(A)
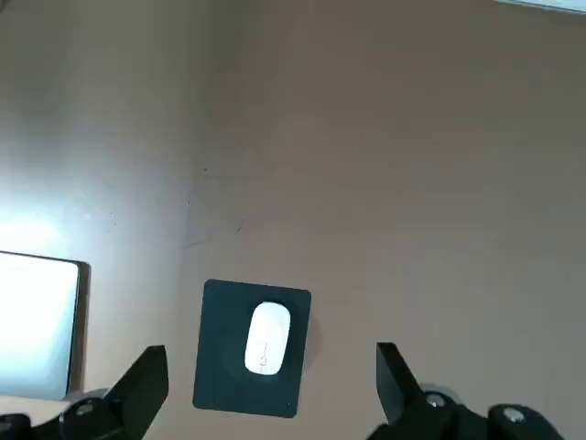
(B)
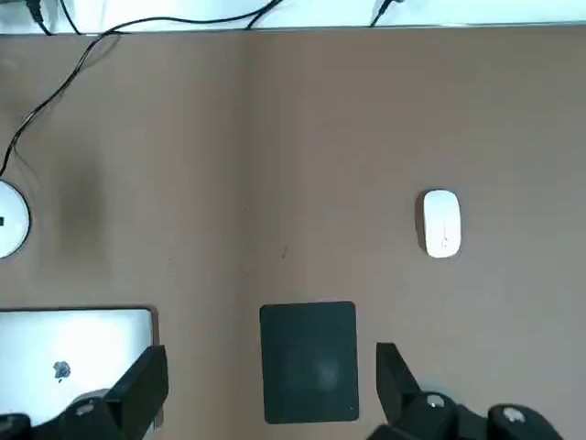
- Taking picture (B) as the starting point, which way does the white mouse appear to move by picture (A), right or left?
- Left
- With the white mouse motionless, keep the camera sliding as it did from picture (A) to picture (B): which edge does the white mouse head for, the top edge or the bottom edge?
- The top edge
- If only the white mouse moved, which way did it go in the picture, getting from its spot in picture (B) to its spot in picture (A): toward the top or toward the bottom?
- Toward the bottom
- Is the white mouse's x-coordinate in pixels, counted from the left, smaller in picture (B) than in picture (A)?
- No
